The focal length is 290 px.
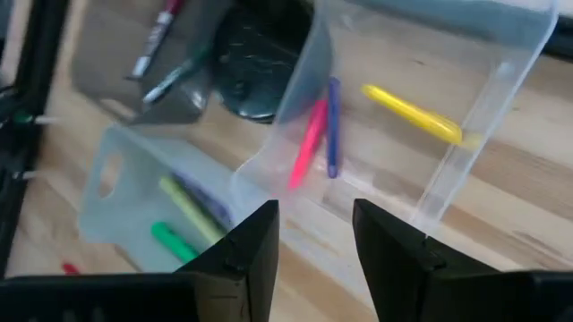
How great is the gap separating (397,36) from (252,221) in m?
0.222

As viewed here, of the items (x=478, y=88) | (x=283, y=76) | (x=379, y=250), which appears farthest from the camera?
(x=283, y=76)

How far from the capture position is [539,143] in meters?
0.202

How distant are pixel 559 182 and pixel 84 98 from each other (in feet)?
1.888

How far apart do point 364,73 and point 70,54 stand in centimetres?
47.7

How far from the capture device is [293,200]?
0.951 feet

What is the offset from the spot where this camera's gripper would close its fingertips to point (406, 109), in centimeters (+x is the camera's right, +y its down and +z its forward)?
(8.2, -6.0, 12.1)

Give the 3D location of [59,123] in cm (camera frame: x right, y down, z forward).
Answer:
(-38.8, -6.3, 48.0)

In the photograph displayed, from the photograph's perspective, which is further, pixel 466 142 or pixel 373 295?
pixel 466 142

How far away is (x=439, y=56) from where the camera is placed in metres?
0.228

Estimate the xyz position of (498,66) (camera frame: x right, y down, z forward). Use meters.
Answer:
(0.152, -0.069, 0.211)

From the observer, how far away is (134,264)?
15.80 inches

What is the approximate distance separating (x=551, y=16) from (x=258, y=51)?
21.3 cm

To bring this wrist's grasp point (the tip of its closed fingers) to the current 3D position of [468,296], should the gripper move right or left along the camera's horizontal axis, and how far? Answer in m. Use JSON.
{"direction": "right", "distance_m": 0.018}

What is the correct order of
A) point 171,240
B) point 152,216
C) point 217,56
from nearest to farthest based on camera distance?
point 217,56, point 171,240, point 152,216

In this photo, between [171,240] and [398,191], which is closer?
[398,191]

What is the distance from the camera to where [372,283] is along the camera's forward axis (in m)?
0.086

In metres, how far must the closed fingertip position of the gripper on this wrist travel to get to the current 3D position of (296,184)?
0.174

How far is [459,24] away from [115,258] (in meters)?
0.500

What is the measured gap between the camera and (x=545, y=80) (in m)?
0.199

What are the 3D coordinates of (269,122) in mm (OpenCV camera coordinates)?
(-21, -38, 290)

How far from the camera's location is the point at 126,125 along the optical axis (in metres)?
0.283

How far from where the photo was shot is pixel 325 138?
0.888 feet

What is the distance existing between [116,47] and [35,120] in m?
0.223

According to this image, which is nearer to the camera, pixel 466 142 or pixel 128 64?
pixel 466 142

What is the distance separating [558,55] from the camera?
0.193 metres

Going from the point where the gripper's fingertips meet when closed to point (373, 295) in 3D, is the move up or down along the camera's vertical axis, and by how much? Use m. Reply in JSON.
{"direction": "down", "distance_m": 0.022}
